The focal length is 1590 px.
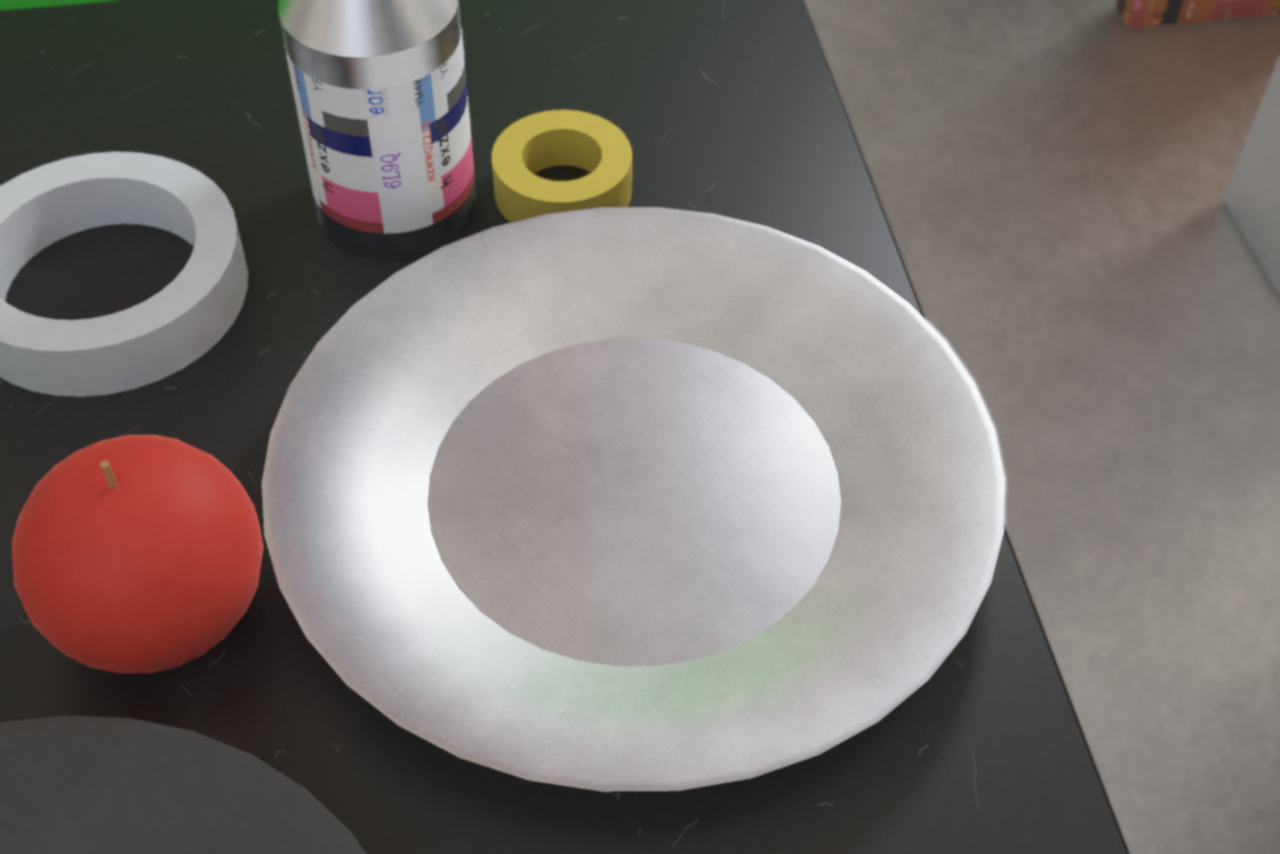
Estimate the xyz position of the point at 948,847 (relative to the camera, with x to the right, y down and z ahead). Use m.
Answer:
(0.090, 0.123, 0.464)

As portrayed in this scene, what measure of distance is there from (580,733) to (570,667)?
3.0 centimetres

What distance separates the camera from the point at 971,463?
1.745 ft

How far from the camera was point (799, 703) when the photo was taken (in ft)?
1.564

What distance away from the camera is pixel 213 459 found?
489mm

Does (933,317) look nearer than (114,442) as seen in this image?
No

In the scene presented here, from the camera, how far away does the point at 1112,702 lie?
5.101 feet

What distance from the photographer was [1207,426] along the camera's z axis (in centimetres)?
178.3

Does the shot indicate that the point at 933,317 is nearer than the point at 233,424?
No

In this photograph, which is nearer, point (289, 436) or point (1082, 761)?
point (1082, 761)

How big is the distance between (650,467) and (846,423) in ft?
0.234

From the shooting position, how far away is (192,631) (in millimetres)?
467

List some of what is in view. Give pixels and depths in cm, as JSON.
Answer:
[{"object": "plate", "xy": [633, 499], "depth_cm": 54.0}]

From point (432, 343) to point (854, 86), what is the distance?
66.53 inches

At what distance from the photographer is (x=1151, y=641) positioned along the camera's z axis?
1600 millimetres

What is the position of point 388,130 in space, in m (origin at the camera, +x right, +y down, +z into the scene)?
(-0.090, -0.106, 0.569)

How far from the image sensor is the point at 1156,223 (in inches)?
78.61

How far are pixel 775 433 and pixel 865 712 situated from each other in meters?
0.123
